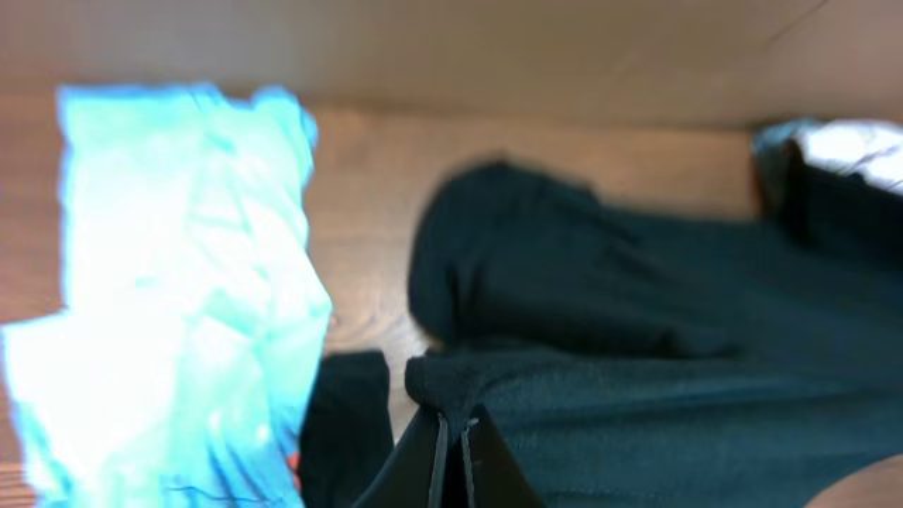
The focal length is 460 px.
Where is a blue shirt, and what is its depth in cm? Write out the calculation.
Location: (168, 282)
Endpoints: (64, 297), (328, 297)
Apparent span = 328 - 64 = 264 px
Physical span ≈ 24.7 cm
Depth = focal length × physical span / apparent span = 460 × 24.7 / 264 = 43.0 cm
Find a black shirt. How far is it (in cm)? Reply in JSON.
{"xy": [637, 325], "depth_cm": 45.1}
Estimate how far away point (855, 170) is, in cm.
54.6
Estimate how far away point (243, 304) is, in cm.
44.3
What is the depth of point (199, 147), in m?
0.489
